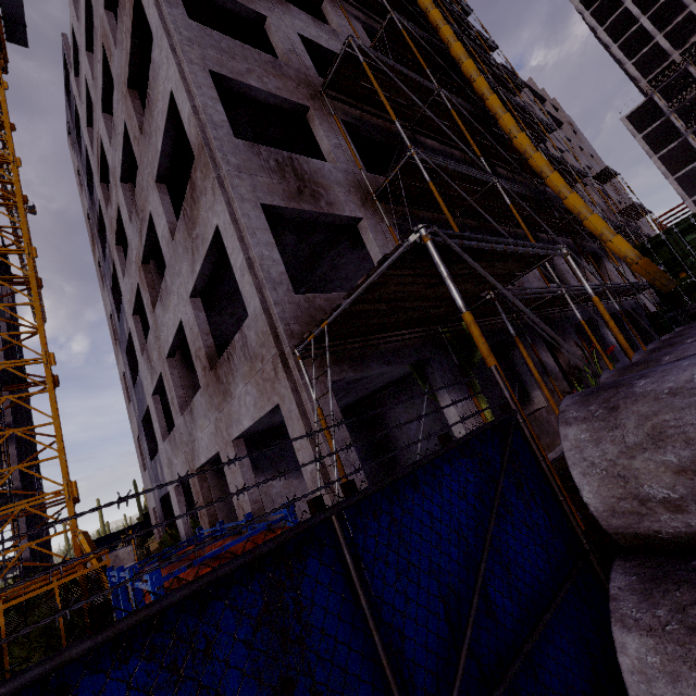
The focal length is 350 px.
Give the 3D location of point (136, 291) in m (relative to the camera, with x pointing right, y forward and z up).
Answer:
(-8.95, 14.73, 2.37)

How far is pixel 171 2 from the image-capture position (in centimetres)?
854

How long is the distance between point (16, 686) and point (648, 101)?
76.8 meters

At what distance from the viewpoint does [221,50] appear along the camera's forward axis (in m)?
8.82

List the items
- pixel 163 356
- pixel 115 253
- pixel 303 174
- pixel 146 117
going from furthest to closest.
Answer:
pixel 115 253, pixel 163 356, pixel 146 117, pixel 303 174

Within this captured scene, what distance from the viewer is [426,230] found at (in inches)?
141

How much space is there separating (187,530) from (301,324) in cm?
1198

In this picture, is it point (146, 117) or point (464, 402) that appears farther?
point (146, 117)

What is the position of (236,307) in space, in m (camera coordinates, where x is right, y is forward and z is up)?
(-3.78, 11.81, 1.38)

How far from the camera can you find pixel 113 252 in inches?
699

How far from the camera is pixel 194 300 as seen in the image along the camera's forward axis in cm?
940

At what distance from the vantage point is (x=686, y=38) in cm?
5184

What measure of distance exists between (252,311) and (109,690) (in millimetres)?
5802

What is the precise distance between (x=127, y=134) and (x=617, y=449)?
1662cm

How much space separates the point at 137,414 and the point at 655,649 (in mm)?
21457

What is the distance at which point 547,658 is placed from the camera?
6.76 ft

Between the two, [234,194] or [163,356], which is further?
[163,356]

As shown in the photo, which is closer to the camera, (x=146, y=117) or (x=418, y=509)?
(x=418, y=509)

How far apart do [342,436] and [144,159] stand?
36.1ft

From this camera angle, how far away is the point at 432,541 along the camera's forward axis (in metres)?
1.98

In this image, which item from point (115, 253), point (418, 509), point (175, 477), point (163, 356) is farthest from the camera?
point (115, 253)

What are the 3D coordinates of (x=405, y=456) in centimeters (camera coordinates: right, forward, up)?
(248, 1512, -470)

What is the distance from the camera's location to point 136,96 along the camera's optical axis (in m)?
11.5
